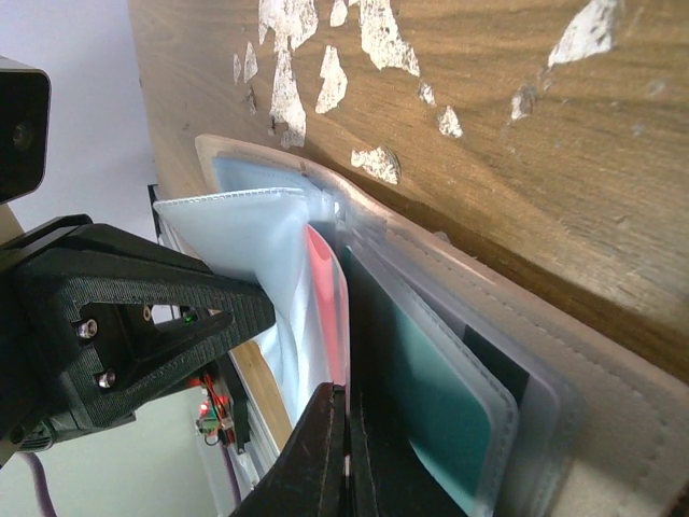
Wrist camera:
pixel [580, 439] depth from viewpoint ... 6.0cm
Distance (pixel [93, 186], pixel [56, 156]) ... 5.3cm
depth margin pixel [267, 367] over pixel [24, 431] ... 8.3cm
